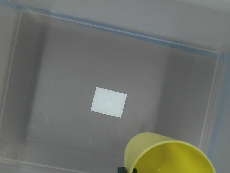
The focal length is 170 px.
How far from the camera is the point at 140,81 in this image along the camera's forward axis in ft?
0.794

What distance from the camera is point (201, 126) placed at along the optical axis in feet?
0.813

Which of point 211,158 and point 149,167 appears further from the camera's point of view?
point 211,158

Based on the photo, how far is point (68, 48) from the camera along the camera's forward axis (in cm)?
23.6

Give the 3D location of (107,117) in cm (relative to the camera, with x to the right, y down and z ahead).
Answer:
(-1.0, 4.3, 24.1)

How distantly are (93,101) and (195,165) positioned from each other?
152 millimetres

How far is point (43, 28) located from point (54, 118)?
12.8 centimetres

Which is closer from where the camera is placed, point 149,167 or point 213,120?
point 149,167

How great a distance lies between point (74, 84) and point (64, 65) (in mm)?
30

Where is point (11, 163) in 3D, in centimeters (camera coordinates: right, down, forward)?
(-14.7, 10.7, 23.6)

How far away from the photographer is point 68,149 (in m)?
0.239

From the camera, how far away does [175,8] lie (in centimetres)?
24.2

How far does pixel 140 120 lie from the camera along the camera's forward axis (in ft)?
0.798

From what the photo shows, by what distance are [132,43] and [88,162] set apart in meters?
0.183

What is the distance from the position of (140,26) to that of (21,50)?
170 mm

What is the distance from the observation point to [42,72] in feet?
0.772

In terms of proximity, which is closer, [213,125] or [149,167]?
[149,167]

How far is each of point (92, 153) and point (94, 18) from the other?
7.56 inches

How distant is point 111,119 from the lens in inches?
9.50

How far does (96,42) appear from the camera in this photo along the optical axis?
238 millimetres

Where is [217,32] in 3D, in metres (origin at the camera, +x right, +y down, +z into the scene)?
(0.150, -0.081, 0.245)
